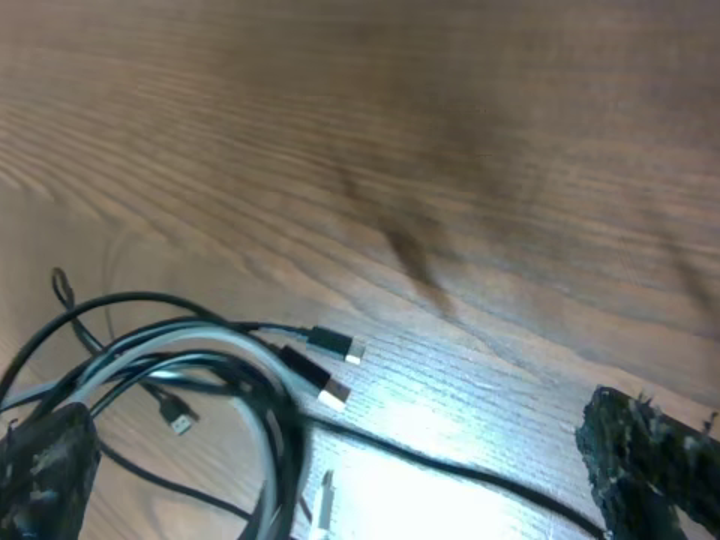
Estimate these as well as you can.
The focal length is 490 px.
- I'd like the distance from the camera to point <575, 426>. Use centimetres.
- Roughly 26.0 centimeters from the viewpoint.
- Depth-wise, point <519, 489> or point <42, 111>: which comes first?
- The nearer one is point <519, 489>.
- Tell me the distance between the camera and point <615, 318>. Use centimetres.
- Point <615, 318> sits about 25.1 centimeters away.
- So how far is point <42, 111> from point <615, 318> (centimetres)?
- Around 51.9 centimeters.
- Compute the depth of point <104, 486> in camera coordinates. Use centimetres.
- 43.0 centimeters.
